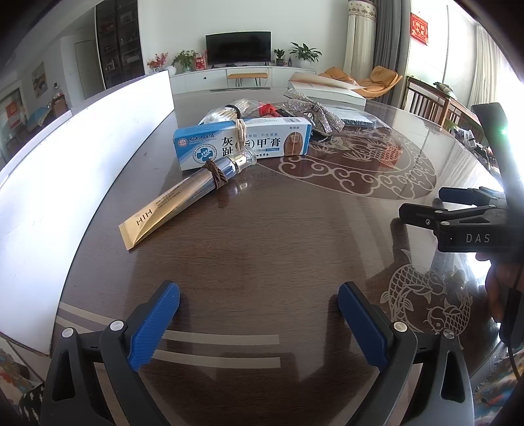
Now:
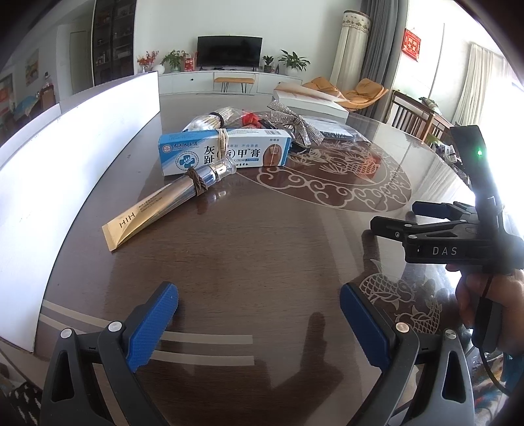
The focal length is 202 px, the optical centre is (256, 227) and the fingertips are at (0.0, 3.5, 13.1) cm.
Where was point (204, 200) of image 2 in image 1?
[225, 193]
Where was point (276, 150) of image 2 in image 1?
[297, 138]
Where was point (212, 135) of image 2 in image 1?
[228, 126]
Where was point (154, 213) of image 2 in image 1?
[173, 208]
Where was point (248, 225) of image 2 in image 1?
[273, 217]
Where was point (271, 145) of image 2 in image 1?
[292, 134]
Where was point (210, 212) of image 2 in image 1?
[231, 205]
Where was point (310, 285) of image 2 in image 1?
[339, 279]
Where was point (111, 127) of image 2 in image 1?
[124, 127]
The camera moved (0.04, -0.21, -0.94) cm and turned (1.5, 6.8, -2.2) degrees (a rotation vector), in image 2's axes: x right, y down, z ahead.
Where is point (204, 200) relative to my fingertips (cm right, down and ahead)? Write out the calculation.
Same point in image 1: (225, 193)
Lens distortion: small
With the camera's turn undone = (225, 193) rotated by (-1.5, -6.8, 2.2) degrees = (201, 196)
Disparity in y = 196 - 200 = -4 px, too small to triangulate
Depth by eye ≈ 18.4 cm
Right of the camera ≈ -4.9 cm
Down from the camera ≈ -2.5 cm
From the fingertips = (right, down, depth) - fingertips = (-4.9, -2.5, 18.4) - (0.0, 3.5, 13.1) = (-4.9, -6.0, 5.3) cm
Between the fingers? no
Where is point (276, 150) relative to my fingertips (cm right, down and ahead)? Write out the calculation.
Same point in image 1: (297, 138)
Lens distortion: small
With the camera's turn undone = (297, 138) rotated by (-1.5, -6.8, 2.2) degrees = (275, 147)
Disparity in y = 147 - 150 = -3 px, too small to triangulate
Depth by eye ≈ 21.7 cm
Right of the camera ≈ 2.3 cm
Down from the camera ≈ -8.8 cm
From the fingertips = (right, down, depth) - fingertips = (2.3, -8.8, 21.7) - (0.0, 3.5, 13.1) = (2.3, -12.3, 8.6) cm
Between the fingers? no
